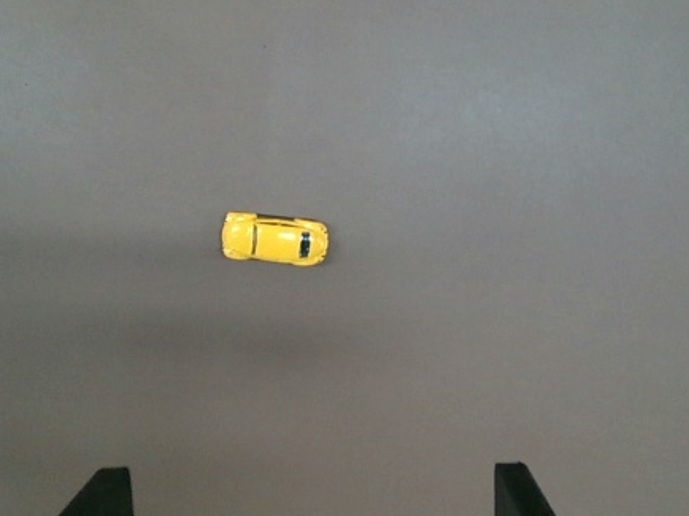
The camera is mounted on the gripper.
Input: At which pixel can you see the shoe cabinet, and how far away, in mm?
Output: I can't find the shoe cabinet in this picture.
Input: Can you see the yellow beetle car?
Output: Yes
